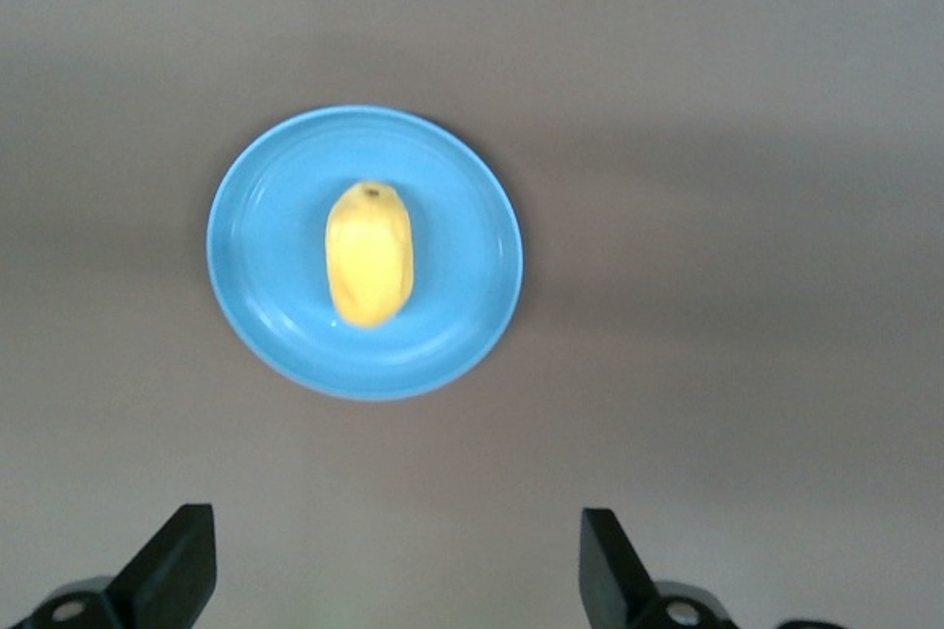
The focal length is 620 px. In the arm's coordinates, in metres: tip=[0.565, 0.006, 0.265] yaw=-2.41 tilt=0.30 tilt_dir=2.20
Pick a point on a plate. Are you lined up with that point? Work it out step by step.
Plate: at (277, 195)
Going straight down, the gripper lands at: (434, 226)
Error right in the image ≈ -0.099 m
Error up in the image ≈ 0.020 m
Image right, in the arm's axes = (cos(yaw), sin(yaw)) = (cos(-2.41), sin(-2.41)) = (-0.744, -0.668)
Image up, in the arm's axes = (-sin(yaw), cos(yaw)) = (0.668, -0.744)
Move = error right · image right + error up · image up = -0.099 · (-0.744, -0.668) + 0.020 · (0.668, -0.744) = (0.087, 0.051) m
Goal = tip + move = (0.565, 0.006) + (0.087, 0.051) = (0.652, 0.057) m
Length of the move = √(0.087² + 0.051²) = 0.101 m
Lined up (within 0.02 m)? 0.101 ≥ 0.02, so no
